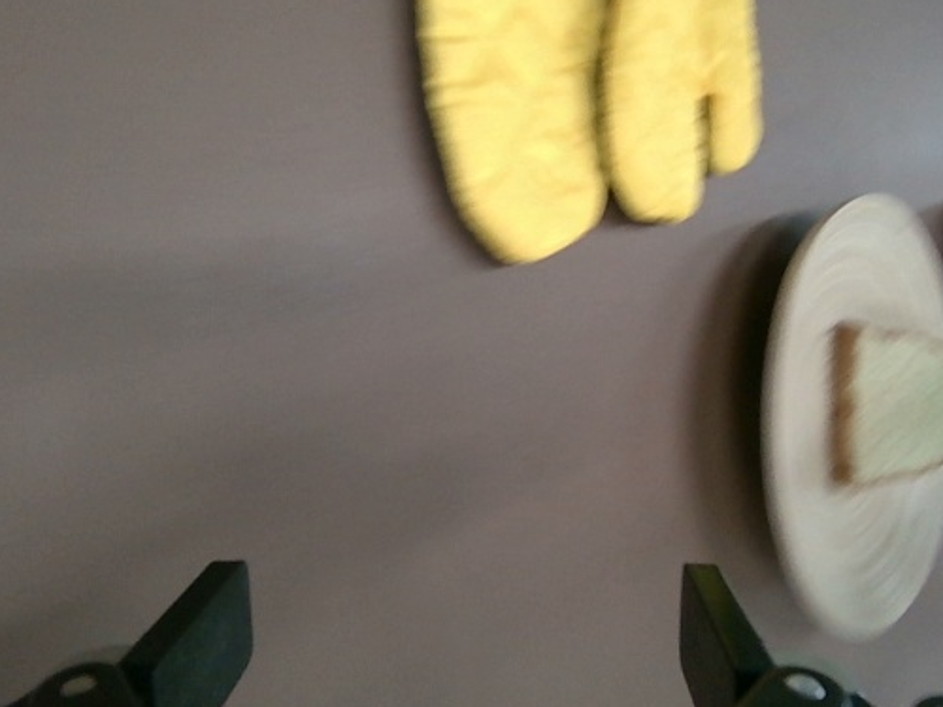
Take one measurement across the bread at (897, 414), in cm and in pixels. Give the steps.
Physical size ≈ 11.1 cm
Edges: (897, 332), (897, 476)
Apparent size = 476 − 332 = 144 px
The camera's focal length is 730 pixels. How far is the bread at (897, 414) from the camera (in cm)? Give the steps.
Depth = focal length × physical size ÷ apparent size = 730 × 11.1 ÷ 144 = 56.3 cm
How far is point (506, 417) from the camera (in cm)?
33.5
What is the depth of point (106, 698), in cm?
10.5
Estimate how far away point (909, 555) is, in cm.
57.6
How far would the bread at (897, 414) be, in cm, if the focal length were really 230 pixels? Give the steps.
Depth = focal length × physical size ÷ apparent size = 230 × 11.1 ÷ 144 = 17.7 cm
